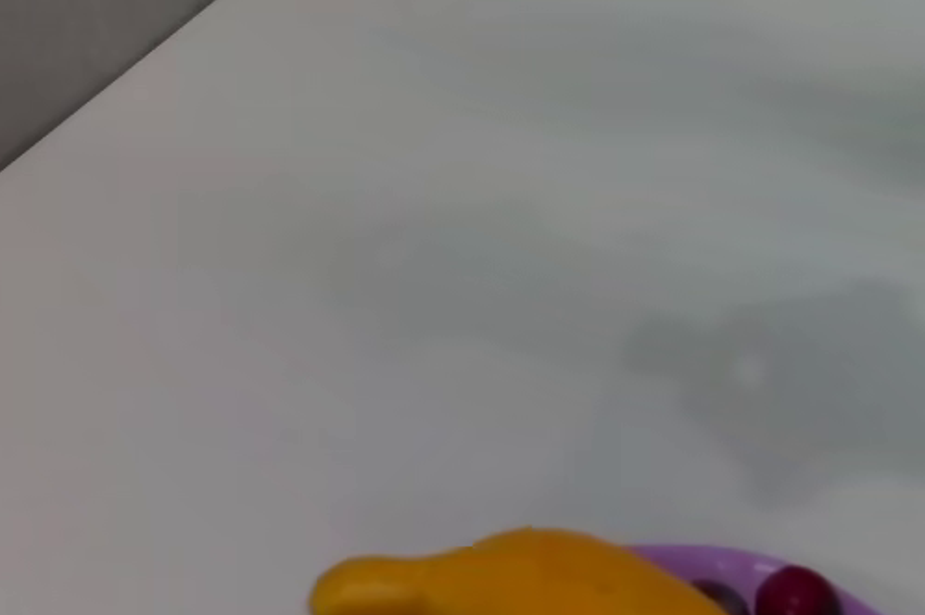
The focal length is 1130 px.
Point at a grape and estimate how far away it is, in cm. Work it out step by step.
Position in the image: (799, 614)
Opposite edges: (755, 612), (840, 612)
Size in the image = 840 - 755 = 85 px
Real size: about 2.2 cm
Distance from the camera = focal length * real size / size in the image = 1130 * 2.2 / 85 = 29.2 cm
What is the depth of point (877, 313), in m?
0.39
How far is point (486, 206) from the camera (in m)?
0.47
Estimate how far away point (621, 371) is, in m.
0.40
